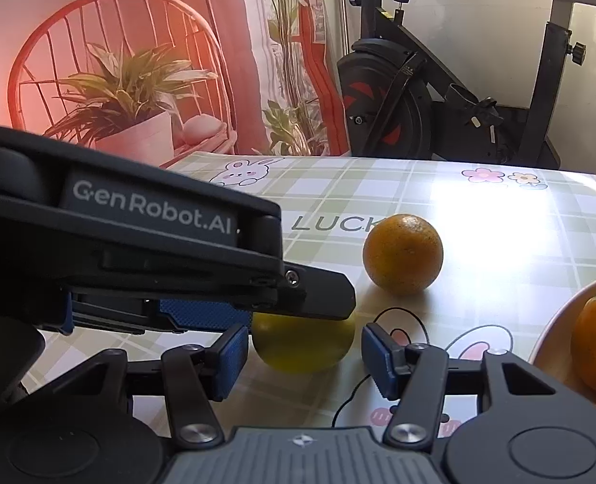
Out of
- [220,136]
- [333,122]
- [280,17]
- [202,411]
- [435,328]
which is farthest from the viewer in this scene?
[333,122]

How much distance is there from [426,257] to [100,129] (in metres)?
0.54

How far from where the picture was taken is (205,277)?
3.15 inches

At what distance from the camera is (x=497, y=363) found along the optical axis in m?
0.08

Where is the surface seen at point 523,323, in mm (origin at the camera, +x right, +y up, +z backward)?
(116, -42, -154)

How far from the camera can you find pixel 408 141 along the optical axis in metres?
1.06

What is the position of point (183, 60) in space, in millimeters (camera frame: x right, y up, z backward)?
(-206, 327, -562)

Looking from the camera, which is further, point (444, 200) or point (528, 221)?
point (444, 200)

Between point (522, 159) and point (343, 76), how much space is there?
652mm

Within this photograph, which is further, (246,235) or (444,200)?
(444,200)

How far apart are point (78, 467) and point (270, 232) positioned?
2.54 inches

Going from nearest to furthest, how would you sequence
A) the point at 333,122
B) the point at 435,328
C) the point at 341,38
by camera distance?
the point at 435,328
the point at 333,122
the point at 341,38

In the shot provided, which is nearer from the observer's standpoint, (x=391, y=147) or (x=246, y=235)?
(x=246, y=235)

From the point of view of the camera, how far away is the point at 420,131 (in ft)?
3.31

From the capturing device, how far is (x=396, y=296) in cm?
19.3

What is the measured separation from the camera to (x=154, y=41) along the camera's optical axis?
1.681 feet

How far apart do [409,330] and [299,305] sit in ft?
0.25

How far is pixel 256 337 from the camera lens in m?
0.14

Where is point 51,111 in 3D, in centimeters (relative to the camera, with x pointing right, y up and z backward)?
(-38.1, 20.1, -42.9)

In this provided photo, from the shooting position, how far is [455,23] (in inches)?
38.82

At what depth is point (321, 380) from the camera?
15.8 centimetres

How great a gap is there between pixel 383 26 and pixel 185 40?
0.66 m

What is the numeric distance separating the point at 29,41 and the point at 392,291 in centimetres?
59.0
